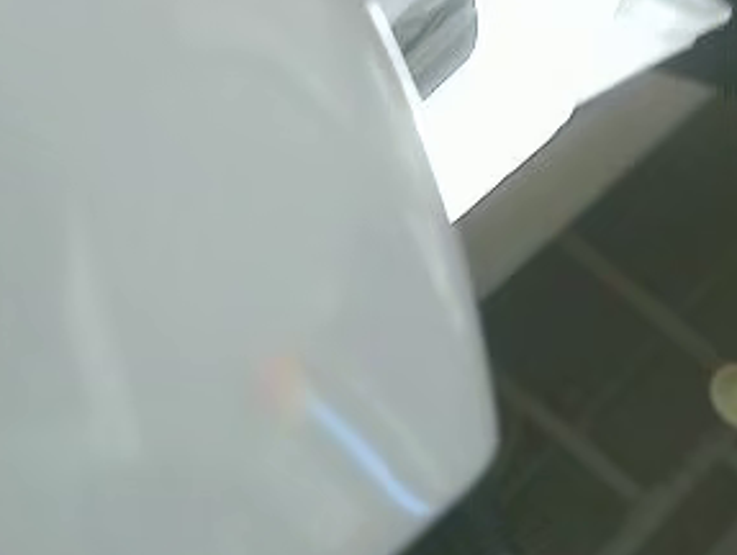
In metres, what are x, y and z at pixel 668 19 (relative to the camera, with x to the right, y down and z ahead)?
(0.242, -0.210, 0.712)

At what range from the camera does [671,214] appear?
2151mm

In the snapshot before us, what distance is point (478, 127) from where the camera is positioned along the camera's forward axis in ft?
2.14

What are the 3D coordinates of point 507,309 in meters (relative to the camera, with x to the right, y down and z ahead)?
(0.319, 0.073, 2.096)

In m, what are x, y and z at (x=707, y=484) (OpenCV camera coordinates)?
(0.761, 0.467, 2.062)

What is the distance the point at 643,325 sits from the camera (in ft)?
6.92

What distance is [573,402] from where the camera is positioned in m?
2.08

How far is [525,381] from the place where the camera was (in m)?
2.08

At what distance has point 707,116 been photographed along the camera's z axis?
219.9cm

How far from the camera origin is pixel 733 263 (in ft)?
7.01

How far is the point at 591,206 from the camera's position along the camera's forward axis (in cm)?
213.9

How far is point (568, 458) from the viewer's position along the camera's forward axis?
2068 mm
